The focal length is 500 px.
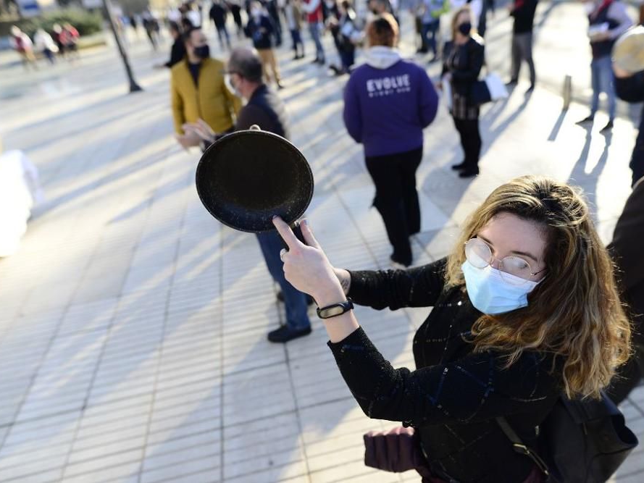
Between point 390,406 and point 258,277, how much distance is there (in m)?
3.44

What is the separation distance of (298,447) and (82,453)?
137cm

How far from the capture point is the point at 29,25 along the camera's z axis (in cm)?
2930

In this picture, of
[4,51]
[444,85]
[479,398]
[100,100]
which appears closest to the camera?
[479,398]

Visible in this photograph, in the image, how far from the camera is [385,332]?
12.2 ft

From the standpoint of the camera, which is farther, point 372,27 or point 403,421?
point 372,27

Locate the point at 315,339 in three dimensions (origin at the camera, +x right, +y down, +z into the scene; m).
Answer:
(-0.05, 0.75, 3.76)

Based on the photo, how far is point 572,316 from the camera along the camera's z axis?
138 cm

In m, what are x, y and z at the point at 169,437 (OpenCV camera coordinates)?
(-0.95, 1.22, 3.11)

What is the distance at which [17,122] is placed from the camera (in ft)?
41.6

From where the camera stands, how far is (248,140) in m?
1.46

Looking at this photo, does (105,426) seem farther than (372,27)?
No

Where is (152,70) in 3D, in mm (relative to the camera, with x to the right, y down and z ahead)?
(-6024, -6082, 17705)

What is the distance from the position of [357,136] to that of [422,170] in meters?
2.54

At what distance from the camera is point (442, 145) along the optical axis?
736 centimetres

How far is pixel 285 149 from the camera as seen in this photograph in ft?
4.86

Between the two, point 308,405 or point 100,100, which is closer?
point 308,405

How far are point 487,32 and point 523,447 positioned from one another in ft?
54.8

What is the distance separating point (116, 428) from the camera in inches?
128

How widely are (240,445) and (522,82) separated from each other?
9.24 meters

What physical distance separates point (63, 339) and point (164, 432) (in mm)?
1629

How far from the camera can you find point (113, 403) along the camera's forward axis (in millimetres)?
3449

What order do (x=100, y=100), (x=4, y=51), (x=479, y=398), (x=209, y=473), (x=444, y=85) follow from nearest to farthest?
(x=479, y=398), (x=209, y=473), (x=444, y=85), (x=100, y=100), (x=4, y=51)
